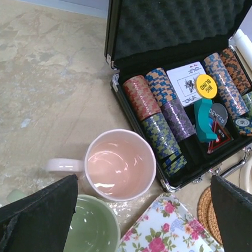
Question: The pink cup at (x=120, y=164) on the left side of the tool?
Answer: yes

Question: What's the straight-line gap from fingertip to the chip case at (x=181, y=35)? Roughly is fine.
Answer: 0.34m

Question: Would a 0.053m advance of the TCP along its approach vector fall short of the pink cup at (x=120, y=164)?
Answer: yes

